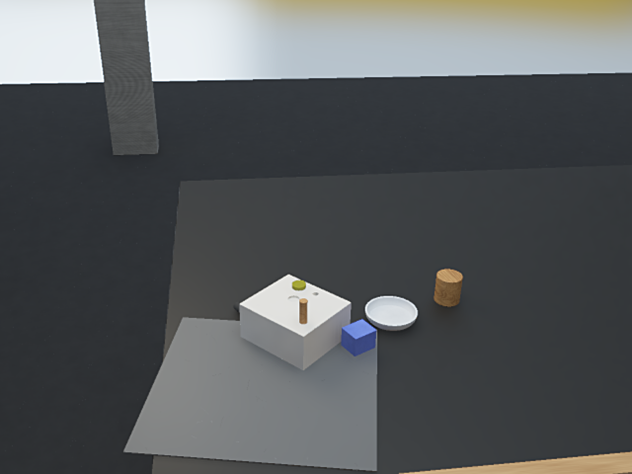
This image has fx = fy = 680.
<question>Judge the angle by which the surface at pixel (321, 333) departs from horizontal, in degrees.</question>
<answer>90</answer>
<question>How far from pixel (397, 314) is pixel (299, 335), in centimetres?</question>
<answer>23</answer>
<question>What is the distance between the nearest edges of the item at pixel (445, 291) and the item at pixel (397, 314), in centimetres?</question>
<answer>5</answer>
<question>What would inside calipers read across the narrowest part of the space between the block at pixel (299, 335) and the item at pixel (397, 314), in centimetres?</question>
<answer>5</answer>
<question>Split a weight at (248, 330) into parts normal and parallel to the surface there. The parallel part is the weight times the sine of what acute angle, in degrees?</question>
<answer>90</answer>
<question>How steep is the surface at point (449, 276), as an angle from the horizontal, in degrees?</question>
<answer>1</answer>
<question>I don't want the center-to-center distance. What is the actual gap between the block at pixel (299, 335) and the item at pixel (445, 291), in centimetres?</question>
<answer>19</answer>
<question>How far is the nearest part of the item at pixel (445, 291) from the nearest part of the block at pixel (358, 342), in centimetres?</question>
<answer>17</answer>
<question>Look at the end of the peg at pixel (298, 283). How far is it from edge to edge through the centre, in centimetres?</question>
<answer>2</answer>
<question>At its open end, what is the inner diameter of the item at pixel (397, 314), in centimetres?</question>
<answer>8</answer>
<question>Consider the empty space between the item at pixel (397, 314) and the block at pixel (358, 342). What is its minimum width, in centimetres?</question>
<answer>3</answer>
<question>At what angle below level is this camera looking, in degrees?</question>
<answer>28</answer>
